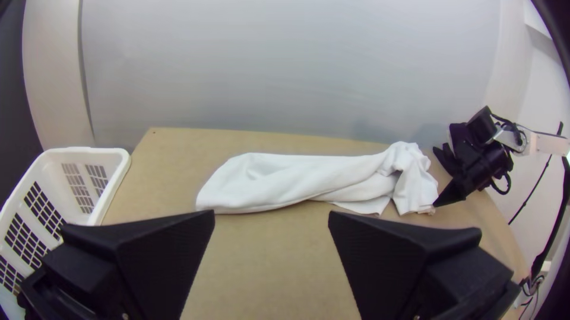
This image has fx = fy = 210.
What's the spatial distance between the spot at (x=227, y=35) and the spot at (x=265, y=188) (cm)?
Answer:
Taking depth into account, the spot at (x=227, y=35) and the spot at (x=265, y=188) are 43.9 centimetres apart.
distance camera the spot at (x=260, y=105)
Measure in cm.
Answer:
The spot at (x=260, y=105) appears at a camera distance of 61.9 centimetres.
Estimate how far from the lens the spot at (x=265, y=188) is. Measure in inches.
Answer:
Measured from the camera, the spot at (x=265, y=188) is 13.0 inches away.
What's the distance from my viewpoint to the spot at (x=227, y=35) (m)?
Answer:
In this image, the depth of the spot at (x=227, y=35) is roughly 0.479 metres.
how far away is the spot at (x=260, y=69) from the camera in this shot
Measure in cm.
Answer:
The estimated depth of the spot at (x=260, y=69) from the camera is 54.9 centimetres.
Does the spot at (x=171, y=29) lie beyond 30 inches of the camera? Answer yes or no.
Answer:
No.
